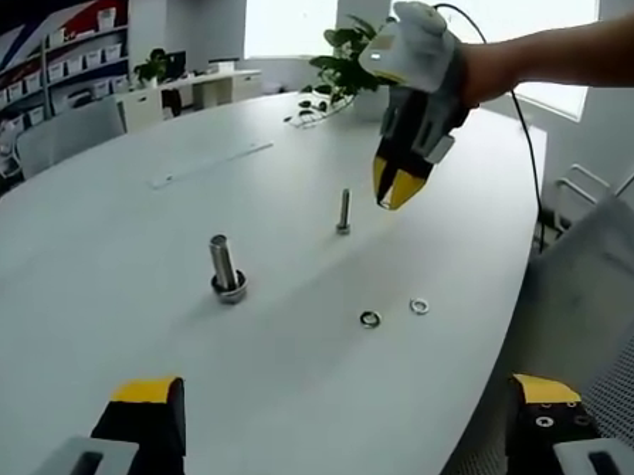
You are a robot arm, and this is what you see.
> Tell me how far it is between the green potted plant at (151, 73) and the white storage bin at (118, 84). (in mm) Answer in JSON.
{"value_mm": 1382}
